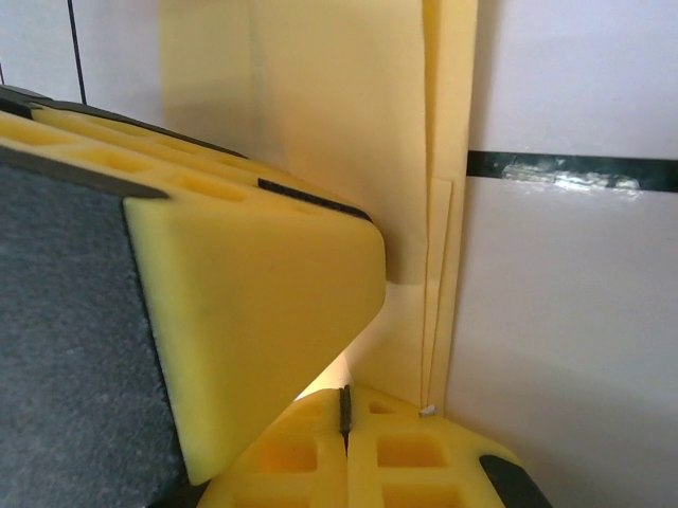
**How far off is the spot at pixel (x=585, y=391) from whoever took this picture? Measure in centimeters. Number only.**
6.2

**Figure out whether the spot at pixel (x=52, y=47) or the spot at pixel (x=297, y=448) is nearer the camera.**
spot at pixel (x=297, y=448)

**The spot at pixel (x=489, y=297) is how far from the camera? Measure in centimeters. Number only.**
6.9

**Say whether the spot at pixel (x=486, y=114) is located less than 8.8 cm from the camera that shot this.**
Yes

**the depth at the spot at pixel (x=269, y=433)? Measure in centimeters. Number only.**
7.1

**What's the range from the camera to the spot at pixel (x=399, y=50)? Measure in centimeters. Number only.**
6.7

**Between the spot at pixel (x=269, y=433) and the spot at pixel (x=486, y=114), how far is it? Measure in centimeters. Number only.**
6.2

